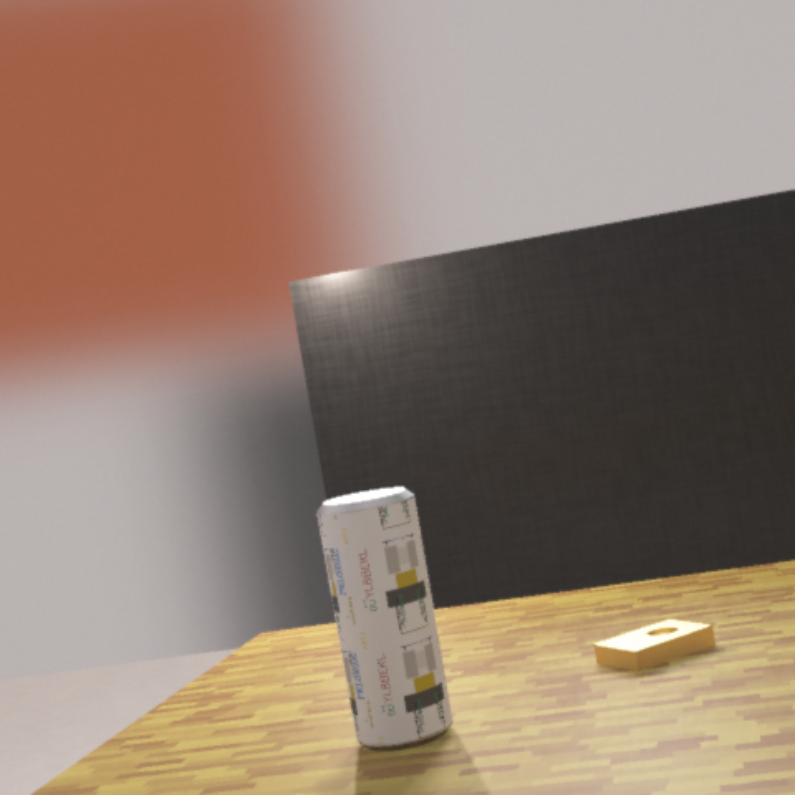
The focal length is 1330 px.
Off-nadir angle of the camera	89 deg
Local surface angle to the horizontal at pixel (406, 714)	90 deg
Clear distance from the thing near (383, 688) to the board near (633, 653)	11.7 cm
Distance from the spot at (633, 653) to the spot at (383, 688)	16.3 cm
